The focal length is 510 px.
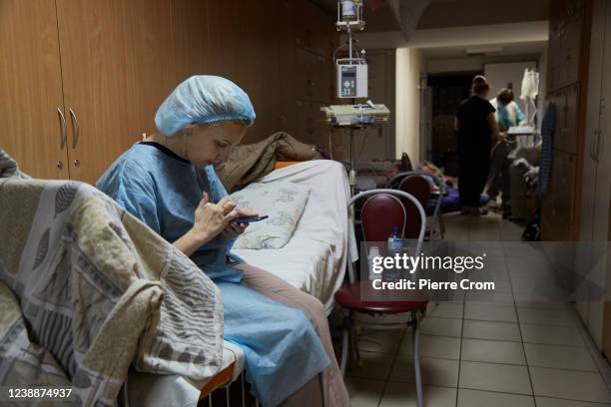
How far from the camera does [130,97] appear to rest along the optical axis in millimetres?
2217

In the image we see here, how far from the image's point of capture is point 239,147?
282 cm

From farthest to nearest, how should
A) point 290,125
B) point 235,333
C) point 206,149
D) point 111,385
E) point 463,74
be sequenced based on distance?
point 463,74 → point 290,125 → point 206,149 → point 235,333 → point 111,385

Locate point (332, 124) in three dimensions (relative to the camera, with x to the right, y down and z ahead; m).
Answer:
(0.13, -0.39, 2.51)

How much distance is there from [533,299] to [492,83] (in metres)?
7.11

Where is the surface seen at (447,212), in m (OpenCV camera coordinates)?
(1.75, 0.12, 6.27)

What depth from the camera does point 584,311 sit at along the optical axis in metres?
2.78

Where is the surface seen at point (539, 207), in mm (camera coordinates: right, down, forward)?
(2205, 42, 4805)

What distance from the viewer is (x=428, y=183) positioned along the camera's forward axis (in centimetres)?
310

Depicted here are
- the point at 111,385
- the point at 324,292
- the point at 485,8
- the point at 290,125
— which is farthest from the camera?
the point at 485,8

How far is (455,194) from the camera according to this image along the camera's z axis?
6711 millimetres

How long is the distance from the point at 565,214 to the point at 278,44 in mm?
2306

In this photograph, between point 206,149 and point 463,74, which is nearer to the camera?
point 206,149

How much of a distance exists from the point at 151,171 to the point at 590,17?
2583 mm

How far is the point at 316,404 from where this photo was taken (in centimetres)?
136

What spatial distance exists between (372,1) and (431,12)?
239 cm

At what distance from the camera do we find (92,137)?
202cm

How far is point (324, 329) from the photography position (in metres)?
1.50

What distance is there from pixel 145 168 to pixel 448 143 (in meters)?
9.39

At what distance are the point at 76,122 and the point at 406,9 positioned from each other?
2.96 metres

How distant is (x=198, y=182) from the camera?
64.6 inches

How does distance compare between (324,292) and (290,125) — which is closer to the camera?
(324,292)

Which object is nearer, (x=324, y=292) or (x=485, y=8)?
(x=324, y=292)
